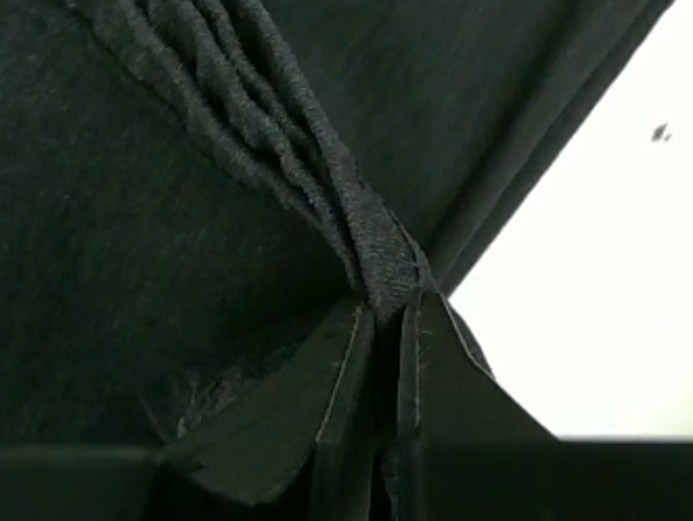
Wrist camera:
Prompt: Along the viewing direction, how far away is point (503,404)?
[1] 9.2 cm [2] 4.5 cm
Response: 1

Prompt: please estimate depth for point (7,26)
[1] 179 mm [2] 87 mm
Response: 1

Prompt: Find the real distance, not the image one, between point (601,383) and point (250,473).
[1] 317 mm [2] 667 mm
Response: 1

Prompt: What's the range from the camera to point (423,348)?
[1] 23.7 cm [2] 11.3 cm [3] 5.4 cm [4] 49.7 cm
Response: 2

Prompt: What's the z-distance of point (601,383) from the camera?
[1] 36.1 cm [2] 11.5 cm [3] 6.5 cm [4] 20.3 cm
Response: 1

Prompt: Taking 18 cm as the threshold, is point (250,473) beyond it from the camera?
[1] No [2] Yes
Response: 1

